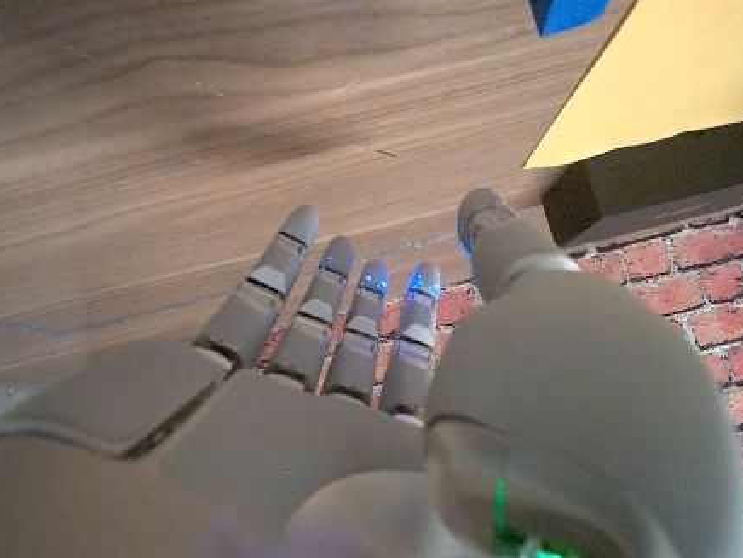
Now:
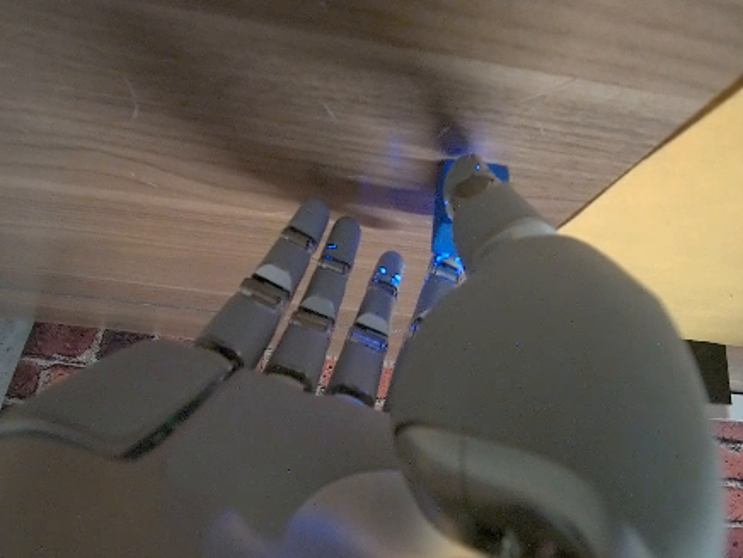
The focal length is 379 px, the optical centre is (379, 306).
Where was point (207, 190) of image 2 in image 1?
[272, 78]
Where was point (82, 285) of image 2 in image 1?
[138, 298]
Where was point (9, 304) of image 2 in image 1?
[68, 358]
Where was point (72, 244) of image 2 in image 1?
[129, 236]
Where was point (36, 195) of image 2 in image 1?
[94, 168]
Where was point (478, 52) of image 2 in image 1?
out of view
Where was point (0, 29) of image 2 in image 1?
out of view
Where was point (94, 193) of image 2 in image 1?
[153, 138]
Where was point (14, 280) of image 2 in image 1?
[72, 319]
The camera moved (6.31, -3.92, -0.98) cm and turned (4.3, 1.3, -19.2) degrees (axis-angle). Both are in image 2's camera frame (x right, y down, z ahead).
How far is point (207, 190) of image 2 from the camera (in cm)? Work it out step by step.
Match in image 1: (272, 78)
Lens distortion: small, but non-square pixels can throw off triangulation
Depth by eye ≈ 18.3 cm
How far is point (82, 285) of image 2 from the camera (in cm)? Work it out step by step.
Match in image 1: (138, 298)
Lens distortion: small
With the camera's turn undone = (138, 298) rotated by (-4.3, -1.3, 19.2) degrees = (139, 245)
Parallax in x = 139 - 82 = 57 px
Pixels from centre = 139 - 379 = -240 px
Depth = (focal length × move right - pixels from centre × move ahead) / parallax = (379 × 6.31 - (-240) × (-0.98)) / 57 = (2391.49 - 235.2) / 57 = 2156.29 / 57 = 37.8 cm
